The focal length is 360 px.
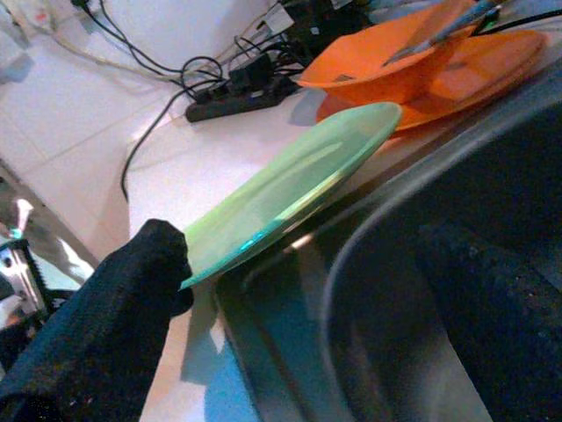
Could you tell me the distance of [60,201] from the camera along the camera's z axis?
2.574 ft

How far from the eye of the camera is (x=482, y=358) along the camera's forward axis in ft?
0.238

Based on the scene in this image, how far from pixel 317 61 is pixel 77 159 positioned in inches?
23.14

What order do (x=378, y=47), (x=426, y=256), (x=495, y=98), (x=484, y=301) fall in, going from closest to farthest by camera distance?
(x=484, y=301), (x=426, y=256), (x=495, y=98), (x=378, y=47)

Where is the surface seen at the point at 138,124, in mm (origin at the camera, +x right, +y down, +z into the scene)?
(-321, -176, 781)

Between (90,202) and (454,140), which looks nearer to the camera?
(454,140)

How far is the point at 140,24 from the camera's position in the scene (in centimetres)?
70.5

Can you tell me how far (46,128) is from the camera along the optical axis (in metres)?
0.718

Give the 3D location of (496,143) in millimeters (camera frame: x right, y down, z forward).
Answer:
(174, -48, 282)

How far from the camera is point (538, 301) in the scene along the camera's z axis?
0.063 metres

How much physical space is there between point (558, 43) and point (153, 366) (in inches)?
17.85

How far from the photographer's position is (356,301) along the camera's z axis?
0.244 meters

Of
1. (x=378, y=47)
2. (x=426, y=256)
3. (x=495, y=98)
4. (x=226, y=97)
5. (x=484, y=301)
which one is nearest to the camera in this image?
(x=484, y=301)

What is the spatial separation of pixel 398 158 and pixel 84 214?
29.98 inches

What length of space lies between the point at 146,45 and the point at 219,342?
695mm

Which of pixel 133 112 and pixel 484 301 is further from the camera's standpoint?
pixel 133 112

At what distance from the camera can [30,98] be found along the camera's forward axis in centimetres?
68.7

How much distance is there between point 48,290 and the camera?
0.656 feet

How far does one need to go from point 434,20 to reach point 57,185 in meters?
0.786

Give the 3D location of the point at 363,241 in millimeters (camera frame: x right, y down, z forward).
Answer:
(60, 28, 256)

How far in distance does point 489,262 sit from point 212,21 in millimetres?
819

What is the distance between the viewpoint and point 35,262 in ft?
0.655

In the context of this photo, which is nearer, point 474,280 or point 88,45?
point 474,280
